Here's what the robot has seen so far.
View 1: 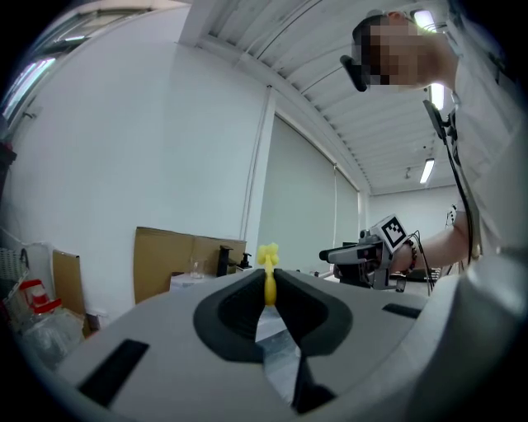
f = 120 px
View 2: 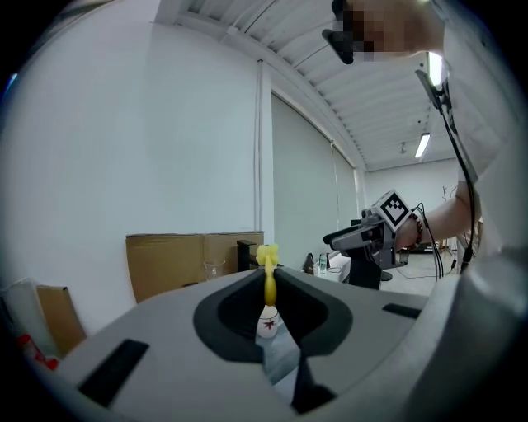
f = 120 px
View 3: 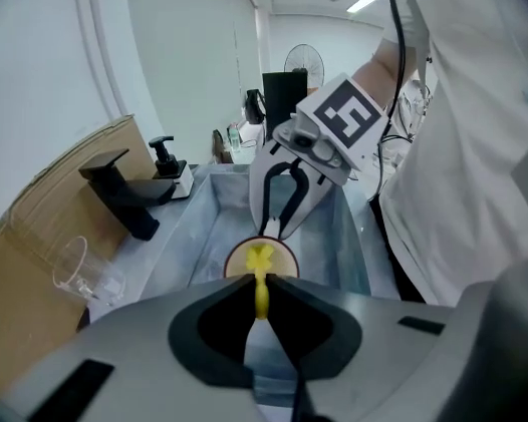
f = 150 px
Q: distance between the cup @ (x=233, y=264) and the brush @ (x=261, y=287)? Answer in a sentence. They're about 5.3cm apart.
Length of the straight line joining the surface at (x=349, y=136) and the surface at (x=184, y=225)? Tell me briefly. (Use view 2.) Approximately 343.9cm.
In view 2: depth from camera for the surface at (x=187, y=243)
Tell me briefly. Maybe 43.6cm.
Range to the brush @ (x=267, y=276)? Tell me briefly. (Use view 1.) Estimated at 10.2cm.
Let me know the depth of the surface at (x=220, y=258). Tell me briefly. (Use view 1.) About 60.6cm.
